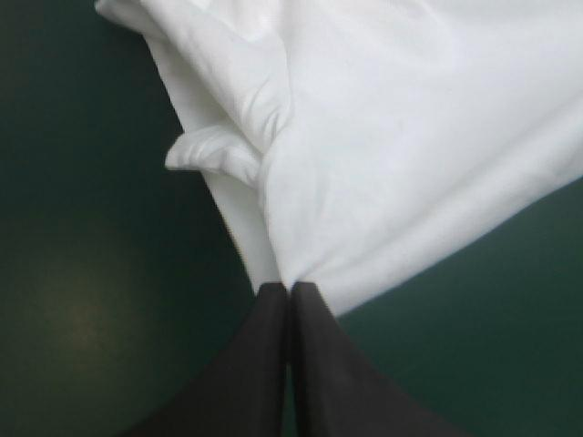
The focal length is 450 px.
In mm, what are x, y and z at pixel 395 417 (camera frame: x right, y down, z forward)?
(15, 30, 62)

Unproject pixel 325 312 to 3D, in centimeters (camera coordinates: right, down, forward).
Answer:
(0.8, 2.5, 9.8)

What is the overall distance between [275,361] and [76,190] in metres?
0.216

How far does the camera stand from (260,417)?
2.46 inches

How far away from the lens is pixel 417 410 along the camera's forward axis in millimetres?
65

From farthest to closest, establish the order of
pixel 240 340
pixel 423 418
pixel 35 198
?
1. pixel 35 198
2. pixel 240 340
3. pixel 423 418

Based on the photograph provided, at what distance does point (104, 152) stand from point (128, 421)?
0.505 feet

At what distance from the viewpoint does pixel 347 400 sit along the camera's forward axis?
0.221 ft

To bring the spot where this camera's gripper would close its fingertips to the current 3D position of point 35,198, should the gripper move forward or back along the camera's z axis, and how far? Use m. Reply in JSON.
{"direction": "forward", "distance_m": 0.140}

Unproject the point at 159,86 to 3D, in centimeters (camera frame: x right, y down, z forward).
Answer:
(-7.6, -6.5, 26.8)

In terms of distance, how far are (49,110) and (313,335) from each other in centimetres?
23.8

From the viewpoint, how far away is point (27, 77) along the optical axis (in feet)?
0.862

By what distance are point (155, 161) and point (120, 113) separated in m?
0.035

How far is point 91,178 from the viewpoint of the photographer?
0.860ft

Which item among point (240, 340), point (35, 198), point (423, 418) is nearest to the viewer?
point (423, 418)

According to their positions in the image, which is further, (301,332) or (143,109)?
(143,109)

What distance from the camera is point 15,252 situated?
0.258m

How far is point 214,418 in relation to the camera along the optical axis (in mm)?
62

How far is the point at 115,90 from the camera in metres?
0.266

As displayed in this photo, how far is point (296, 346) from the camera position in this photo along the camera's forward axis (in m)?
0.097

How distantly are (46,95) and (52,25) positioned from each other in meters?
0.041

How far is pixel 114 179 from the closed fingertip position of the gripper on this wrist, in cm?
18.0

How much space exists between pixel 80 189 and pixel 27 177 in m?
0.030

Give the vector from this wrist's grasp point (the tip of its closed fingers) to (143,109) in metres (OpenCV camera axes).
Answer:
(-0.086, -0.082, 0.146)

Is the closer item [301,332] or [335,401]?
[335,401]

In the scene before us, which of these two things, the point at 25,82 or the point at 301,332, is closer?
the point at 301,332
